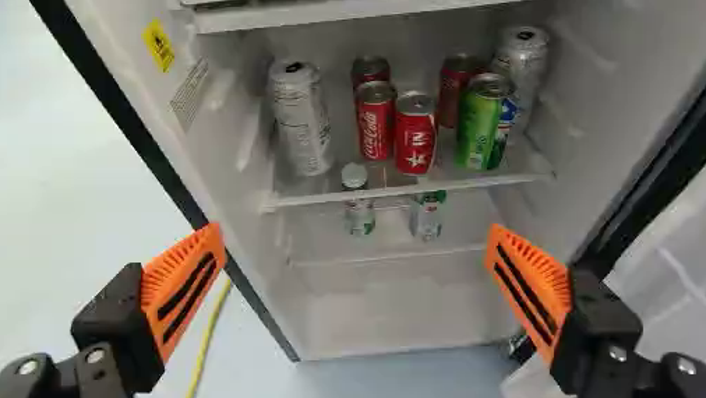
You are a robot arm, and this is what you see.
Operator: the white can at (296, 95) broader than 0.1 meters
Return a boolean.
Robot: false
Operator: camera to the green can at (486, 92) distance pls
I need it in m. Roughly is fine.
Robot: 0.39
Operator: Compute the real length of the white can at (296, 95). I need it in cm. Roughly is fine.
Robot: 15
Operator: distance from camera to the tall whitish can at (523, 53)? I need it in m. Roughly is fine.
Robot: 0.39
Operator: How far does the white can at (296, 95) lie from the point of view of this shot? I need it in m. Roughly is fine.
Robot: 0.38
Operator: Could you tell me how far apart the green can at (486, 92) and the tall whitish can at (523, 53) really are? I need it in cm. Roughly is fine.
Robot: 7
